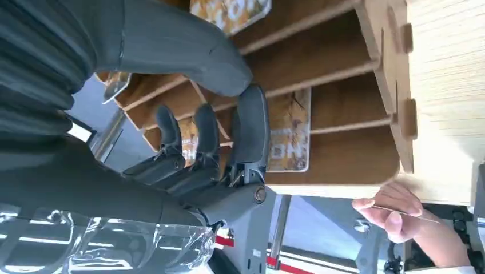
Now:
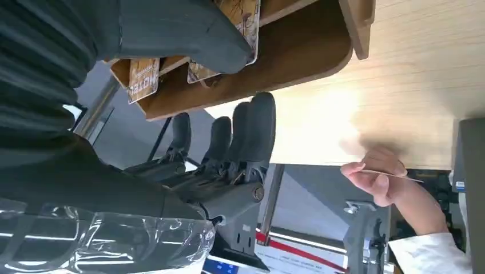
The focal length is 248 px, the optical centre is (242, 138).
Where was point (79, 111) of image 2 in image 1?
[89, 133]
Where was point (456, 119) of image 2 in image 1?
[475, 163]
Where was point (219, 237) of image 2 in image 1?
[229, 262]
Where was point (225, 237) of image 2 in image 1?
[234, 263]
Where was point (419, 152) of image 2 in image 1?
[436, 189]
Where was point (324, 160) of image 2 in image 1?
[338, 193]
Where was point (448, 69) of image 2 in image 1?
[465, 120]
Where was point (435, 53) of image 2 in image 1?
[451, 107]
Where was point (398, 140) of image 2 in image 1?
[414, 178]
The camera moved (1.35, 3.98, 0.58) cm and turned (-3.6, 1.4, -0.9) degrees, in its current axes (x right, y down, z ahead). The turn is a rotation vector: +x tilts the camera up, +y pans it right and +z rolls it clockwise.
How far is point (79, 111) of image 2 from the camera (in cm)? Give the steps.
Match in image 1: (89, 133)
Lens distortion: small
With the camera's turn undone = (89, 133) rotated by (3.6, -1.4, 0.9) degrees = (80, 115)
Disparity in y = 115 − 111 = 4 px, too small to triangulate
Depth ≈ 247.5 cm
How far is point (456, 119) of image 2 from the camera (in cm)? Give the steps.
Match in image 1: (475, 163)
Lens distortion: small
With the camera's turn undone = (475, 163) rotated by (3.6, -1.4, 0.9) degrees = (463, 150)
Disparity in y = 150 − 119 = 31 px
Pixels from centre = 150 − 138 = 12 px
Depth = (focal length × move down − pixels from centre × move ahead) / disparity = (248 × 3.98 − 12 × 0.58) / 31 = (987.04 − 6.96) / 31 = 980.08 / 31 = 31.6 cm
